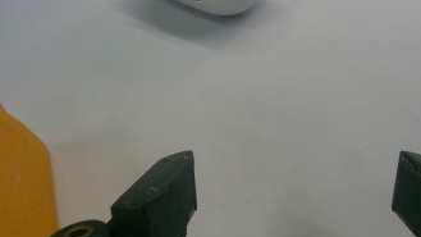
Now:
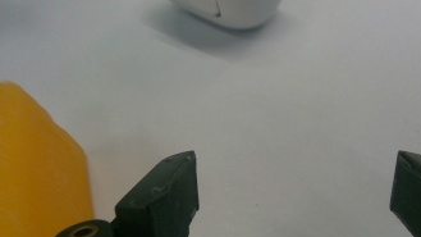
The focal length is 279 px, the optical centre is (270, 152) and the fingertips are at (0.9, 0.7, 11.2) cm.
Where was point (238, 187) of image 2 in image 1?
[227, 184]
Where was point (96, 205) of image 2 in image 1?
[60, 206]
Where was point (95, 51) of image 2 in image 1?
[61, 39]
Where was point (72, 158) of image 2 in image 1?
[29, 154]
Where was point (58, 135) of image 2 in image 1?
[12, 128]
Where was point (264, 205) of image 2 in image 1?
[256, 202]
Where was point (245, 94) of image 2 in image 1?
[230, 84]
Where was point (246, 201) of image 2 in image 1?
[236, 199]
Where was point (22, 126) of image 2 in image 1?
out of view
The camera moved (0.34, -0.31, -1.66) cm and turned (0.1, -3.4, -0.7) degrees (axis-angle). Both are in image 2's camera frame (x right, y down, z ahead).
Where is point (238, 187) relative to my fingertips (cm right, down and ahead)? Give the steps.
Same point in image 1: (227, 184)
Lens distortion: small
Corrected for the turn = (227, 184) rotated by (-0.1, 3.4, 0.7) degrees = (243, 184)
Shift in x = 243 - 238 = 5 px, too small to triangulate
Estimated depth ≈ 17.3 cm
Right of the camera = (x - centre x) * depth / focal length = (238 - 270) * 17.3 / 279 = -2.0 cm
Down from the camera = (y - centre y) * depth / focal length = (187 - 152) * 17.3 / 279 = 2.2 cm
From the fingertips = (right, down, depth) - fingertips = (-2.0, 2.2, 17.3) - (0.9, 0.7, 11.2) = (-2.9, 1.5, 6.1) cm
Would the fingertips close on that exact spot? no
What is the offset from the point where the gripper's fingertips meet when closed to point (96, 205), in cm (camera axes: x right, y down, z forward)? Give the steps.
Same point in image 1: (60, 206)
Lens distortion: small
Corrected for the turn = (60, 206) rotated by (-0.1, 3.4, 0.7) degrees = (84, 202)
Shift in x = 84 - 96 = -12 px
Pixels from centre = 84 - 270 = -186 px
Depth = (focal length * move right - pixels from centre * move ahead) / shift = (279 * 0.34 - (-186) * (-1.66)) / (-12) = (94.86 - 308.76) / (-12) = -213.9 / (-12) = 17.8 cm
Right of the camera = (x - centre x) * depth / focal length = (96 - 270) * 17.8 / 279 = -11.1 cm
Down from the camera = (y - centre y) * depth / focal length = (205 - 152) * 17.8 / 279 = 3.4 cm
From the fingertips = (right, down, depth) - fingertips = (-11.1, 3.4, 17.8) - (0.9, 0.7, 11.2) = (-12.0, 2.7, 6.6) cm
Would the fingertips close on that exact spot? no
